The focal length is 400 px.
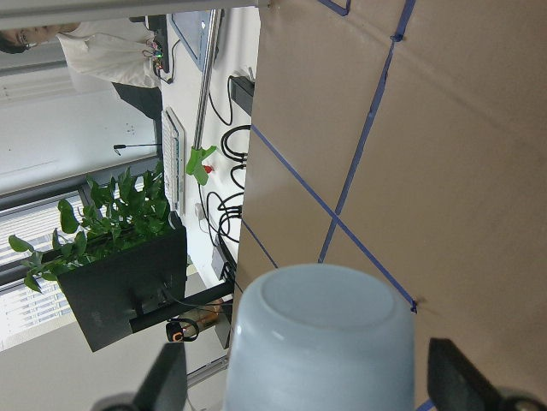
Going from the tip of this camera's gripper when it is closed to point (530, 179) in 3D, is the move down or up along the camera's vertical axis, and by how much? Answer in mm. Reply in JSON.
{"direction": "up", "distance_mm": 78}

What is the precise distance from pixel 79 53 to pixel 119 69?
13.3 centimetres

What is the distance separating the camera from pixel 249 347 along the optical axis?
131 mm

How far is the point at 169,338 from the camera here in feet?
4.396

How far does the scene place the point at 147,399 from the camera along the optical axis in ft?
0.361

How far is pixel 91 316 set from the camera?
1.065 meters

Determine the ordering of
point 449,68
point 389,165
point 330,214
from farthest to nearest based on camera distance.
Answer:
1. point 330,214
2. point 389,165
3. point 449,68

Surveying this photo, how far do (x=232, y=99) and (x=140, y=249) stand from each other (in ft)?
1.441

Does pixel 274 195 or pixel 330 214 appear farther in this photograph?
pixel 274 195

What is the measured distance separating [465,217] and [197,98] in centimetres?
83.1

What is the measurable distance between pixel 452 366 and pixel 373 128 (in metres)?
0.348

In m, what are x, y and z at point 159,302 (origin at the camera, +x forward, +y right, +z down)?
(1.200, -0.350, 0.293)

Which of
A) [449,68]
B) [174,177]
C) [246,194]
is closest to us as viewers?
[449,68]

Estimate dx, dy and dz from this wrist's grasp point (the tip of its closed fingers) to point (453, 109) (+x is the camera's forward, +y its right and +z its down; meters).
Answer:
(0.191, 0.146, -0.143)

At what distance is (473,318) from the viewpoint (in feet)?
1.326

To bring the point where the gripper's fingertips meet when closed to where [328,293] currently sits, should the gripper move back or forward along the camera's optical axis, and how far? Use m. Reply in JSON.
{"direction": "back", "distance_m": 0.022}

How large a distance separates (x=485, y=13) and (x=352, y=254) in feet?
1.084

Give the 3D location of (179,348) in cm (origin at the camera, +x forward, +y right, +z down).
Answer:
(13.8, -3.3, 4.9)

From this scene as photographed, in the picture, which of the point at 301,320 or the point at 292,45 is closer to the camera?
the point at 301,320

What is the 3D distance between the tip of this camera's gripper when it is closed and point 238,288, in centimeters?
87.6

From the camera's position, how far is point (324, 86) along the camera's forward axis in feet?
1.603

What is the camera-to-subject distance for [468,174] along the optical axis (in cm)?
35.8

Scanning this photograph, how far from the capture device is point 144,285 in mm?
1092

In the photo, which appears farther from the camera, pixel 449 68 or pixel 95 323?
pixel 95 323

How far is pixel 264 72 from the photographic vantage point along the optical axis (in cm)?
59.1

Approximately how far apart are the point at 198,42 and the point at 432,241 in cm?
68.2

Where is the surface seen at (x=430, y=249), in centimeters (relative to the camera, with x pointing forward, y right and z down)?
(42.4, 16.5, 4.7)
